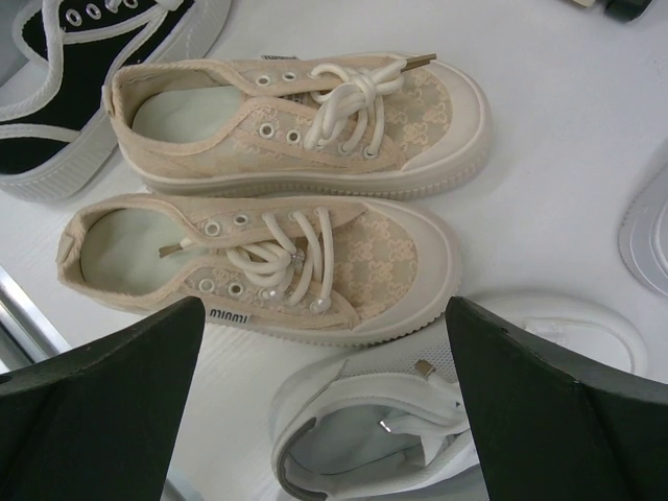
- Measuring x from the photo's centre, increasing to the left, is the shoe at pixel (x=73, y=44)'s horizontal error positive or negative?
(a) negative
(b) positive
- (b)
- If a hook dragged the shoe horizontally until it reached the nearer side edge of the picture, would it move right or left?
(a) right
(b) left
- (b)
